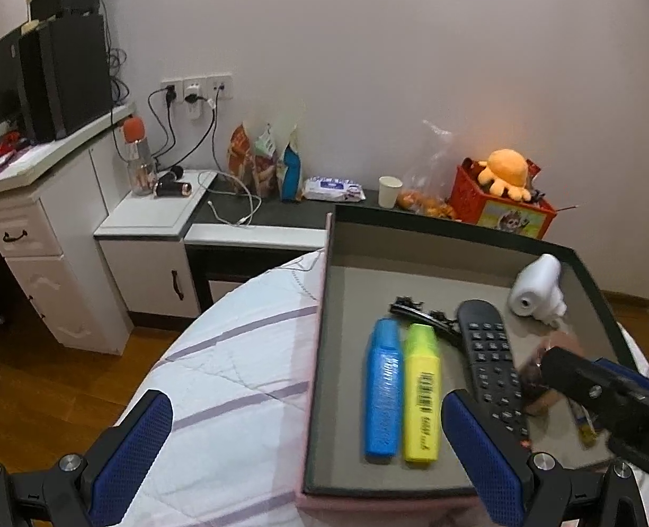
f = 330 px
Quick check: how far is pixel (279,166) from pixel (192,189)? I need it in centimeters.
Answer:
29.4cm
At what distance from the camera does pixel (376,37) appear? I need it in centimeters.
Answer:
Somewhere near 80.9cm.
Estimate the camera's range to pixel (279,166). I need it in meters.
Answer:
I'd say 0.963m.
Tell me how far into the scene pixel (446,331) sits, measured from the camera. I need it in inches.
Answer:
I'd estimate 9.7in.
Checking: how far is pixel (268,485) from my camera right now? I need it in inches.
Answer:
6.2in or so.
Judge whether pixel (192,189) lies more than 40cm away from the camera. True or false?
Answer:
True.
